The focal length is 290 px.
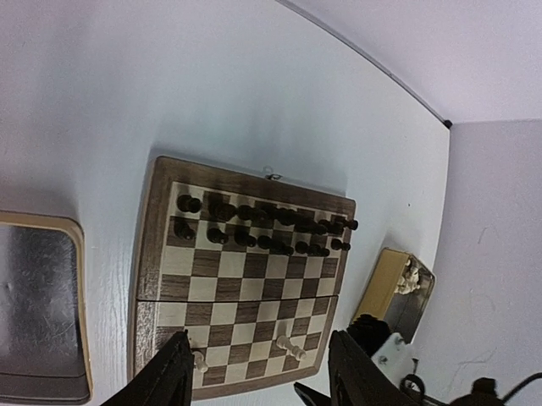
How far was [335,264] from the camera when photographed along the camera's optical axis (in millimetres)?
399

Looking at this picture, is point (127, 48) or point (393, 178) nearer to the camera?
point (127, 48)

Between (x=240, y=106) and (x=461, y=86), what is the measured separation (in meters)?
0.493

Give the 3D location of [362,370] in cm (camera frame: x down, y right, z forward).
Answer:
(4.7, 2.7, 6.7)

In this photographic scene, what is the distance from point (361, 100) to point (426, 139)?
9.97 inches

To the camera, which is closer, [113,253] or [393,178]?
[113,253]

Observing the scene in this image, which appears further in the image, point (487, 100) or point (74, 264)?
point (487, 100)

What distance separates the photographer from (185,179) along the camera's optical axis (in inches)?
10.91

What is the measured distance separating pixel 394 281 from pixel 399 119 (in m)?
0.308

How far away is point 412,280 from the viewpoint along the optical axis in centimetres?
55.6

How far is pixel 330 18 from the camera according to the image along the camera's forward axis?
394 millimetres

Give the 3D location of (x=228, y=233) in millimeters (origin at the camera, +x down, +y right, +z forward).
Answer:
(38, -37, 306)

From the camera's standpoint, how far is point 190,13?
286 mm

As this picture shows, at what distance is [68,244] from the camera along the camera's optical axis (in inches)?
9.06

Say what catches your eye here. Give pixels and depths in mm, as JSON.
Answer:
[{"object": "whole board", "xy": [246, 288], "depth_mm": 321}]

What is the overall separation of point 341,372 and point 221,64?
32.6 centimetres

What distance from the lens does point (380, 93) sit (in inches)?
18.84

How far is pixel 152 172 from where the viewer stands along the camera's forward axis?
0.261 meters
